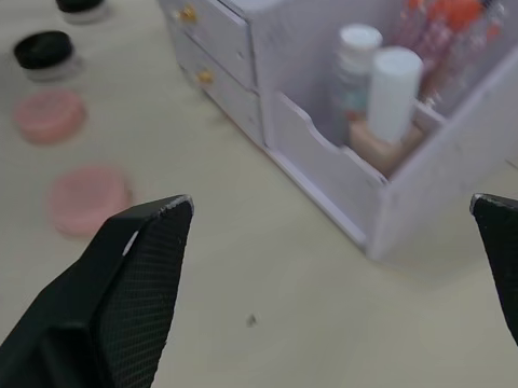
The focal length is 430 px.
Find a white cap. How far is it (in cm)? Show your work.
Location: (398, 67)
Edges: (388, 141), (400, 47)
Apparent span = sqrt((400 - 388)**2 + (141 - 47)**2) = 95 px
True span ~ 4.9 cm
Distance = focal length * true span / apparent span = 430 * 4.9 / 95 = 22.2 cm
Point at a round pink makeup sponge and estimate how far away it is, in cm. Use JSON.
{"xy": [89, 194], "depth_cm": 29.9}
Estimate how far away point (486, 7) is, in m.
0.276
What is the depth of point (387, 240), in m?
0.258
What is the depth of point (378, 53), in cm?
23.0
